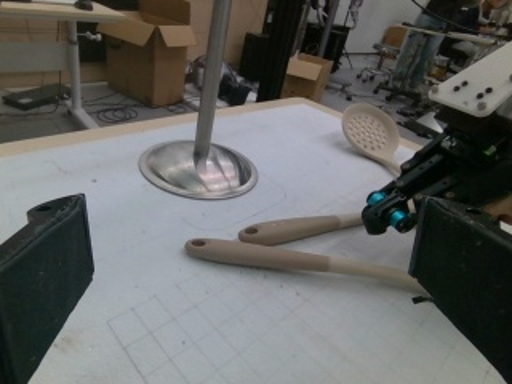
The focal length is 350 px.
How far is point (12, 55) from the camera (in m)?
1.72
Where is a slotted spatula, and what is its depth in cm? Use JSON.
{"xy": [301, 231], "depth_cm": 34.1}
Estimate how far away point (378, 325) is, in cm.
27.0
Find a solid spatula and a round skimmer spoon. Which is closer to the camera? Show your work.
Solid spatula: at (277, 258), depth ≈ 29.6 cm
Round skimmer spoon: at (368, 133), depth ≈ 56.4 cm
Comparison: 29.6 < 56.4
Answer: solid spatula
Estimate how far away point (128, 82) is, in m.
2.37
